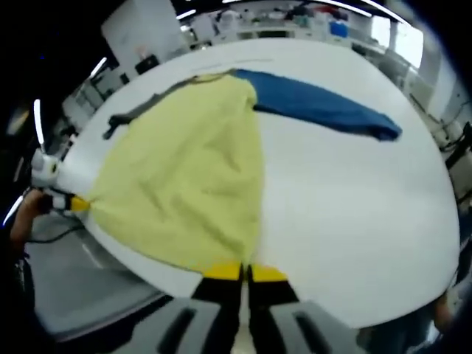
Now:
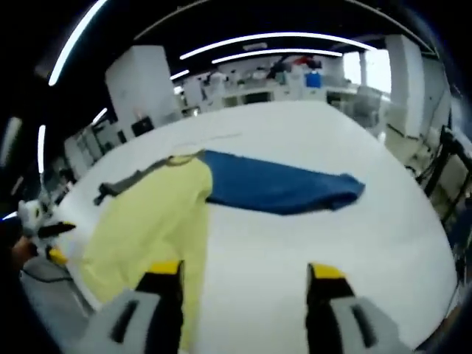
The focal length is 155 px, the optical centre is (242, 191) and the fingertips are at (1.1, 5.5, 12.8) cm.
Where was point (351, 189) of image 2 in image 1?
[393, 128]
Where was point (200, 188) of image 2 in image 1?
[247, 95]
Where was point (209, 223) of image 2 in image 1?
[260, 129]
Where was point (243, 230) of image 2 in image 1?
[301, 137]
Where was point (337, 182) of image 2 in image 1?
[380, 117]
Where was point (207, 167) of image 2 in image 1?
[245, 81]
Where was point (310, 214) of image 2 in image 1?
[361, 137]
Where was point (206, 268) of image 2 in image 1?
[266, 171]
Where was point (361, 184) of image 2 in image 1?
[399, 128]
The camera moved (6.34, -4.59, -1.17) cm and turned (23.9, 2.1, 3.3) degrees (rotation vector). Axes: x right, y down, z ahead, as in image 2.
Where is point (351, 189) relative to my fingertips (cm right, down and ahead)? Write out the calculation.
Same point in image 1: (393, 128)
Lens distortion: too large to triangulate
Estimated depth ~ 19.6 cm
Right of the camera ~ 16.8 cm
Down from the camera ~ -0.3 cm
Offset = (right, down, depth) - fingertips = (16.8, -0.3, 19.6) - (1.1, 5.5, 12.8) = (15.7, -5.8, 6.8) cm
Between the fingers? no
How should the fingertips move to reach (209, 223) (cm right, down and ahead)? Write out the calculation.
Same point in image 1: (260, 129)
Lens distortion: small
Corrected for the turn = (260, 129) rotated by (-23.9, -2.1, -3.3) degrees = (252, 196)
Parallax in x = 252 - 209 = 43 px
Pixels from centre = 252 - 242 = 10 px
Depth = (focal length * move right - pixels from centre * move ahead) / parallax = (155 * 6.34 - 10 * (-1.17)) / 43 = (982.7 - (-11.7)) / 43 = 994.4 / 43 = 23.1 cm
Right of the camera ~ -5.1 cm
Down from the camera ~ 4.9 cm
Offset = (right, down, depth) - fingertips = (-5.1, 4.9, 23.1) - (1.1, 5.5, 12.8) = (-6.2, -0.6, 10.3) cm
Between the fingers? no
